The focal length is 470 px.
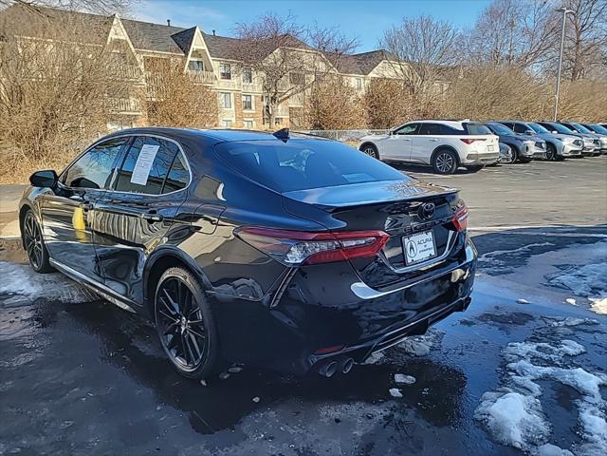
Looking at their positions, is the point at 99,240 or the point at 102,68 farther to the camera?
the point at 102,68

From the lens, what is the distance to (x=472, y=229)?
7297 millimetres

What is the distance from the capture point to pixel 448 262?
294 centimetres

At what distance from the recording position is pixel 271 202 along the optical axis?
258 centimetres

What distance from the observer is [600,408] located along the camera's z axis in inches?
107

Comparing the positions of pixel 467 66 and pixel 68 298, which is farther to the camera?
pixel 467 66

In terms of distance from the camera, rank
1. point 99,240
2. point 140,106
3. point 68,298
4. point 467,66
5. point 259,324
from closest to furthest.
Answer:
point 259,324 < point 99,240 < point 68,298 < point 140,106 < point 467,66

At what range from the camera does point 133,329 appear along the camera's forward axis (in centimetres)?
375

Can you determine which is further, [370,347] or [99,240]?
[99,240]

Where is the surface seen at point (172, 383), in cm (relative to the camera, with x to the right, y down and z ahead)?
(-84, 99, 298)

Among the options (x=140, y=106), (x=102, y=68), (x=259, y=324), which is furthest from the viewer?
(x=140, y=106)

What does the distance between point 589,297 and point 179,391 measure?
12.7ft

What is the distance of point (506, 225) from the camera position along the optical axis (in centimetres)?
769

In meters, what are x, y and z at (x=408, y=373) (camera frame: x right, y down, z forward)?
(0.70, 0.97, 3.11)

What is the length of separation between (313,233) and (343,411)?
1104 mm

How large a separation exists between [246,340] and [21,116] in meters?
13.6

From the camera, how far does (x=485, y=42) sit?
139 ft

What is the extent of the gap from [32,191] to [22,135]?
32.7ft

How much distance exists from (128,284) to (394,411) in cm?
206

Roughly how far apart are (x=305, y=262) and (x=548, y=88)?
1420 inches

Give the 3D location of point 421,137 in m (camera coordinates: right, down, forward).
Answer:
(4.07, -3.12, 16.05)

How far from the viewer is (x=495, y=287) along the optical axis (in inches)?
189

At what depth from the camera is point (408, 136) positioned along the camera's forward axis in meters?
16.4
